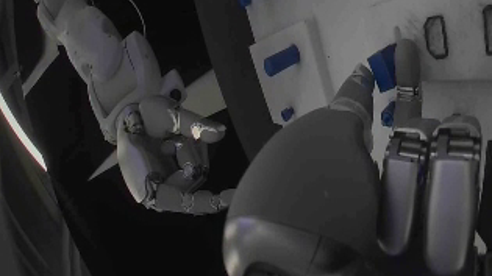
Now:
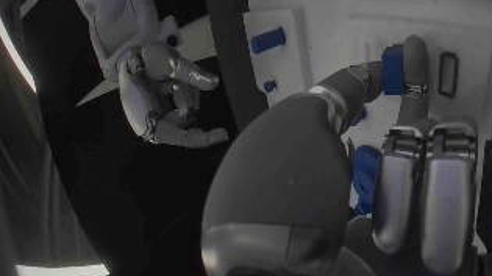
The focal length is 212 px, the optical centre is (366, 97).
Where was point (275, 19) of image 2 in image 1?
[286, 38]
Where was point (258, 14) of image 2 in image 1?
[266, 40]
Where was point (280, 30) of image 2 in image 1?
[293, 47]
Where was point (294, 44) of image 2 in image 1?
[310, 56]
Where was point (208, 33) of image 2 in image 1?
[215, 86]
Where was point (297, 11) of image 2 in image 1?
[310, 21]
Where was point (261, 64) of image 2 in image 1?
[276, 89]
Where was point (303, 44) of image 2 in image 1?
[320, 54]
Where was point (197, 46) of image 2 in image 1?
[204, 102]
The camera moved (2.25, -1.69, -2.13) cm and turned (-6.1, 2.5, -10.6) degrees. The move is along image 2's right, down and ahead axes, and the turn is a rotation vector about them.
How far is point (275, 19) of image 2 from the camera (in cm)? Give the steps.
In image 1: (286, 38)
Lens distortion: too large to triangulate
Depth ≈ 22.5 cm
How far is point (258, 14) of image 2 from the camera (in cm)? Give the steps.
In image 1: (266, 40)
Lens distortion: too large to triangulate
Depth ≈ 24.9 cm
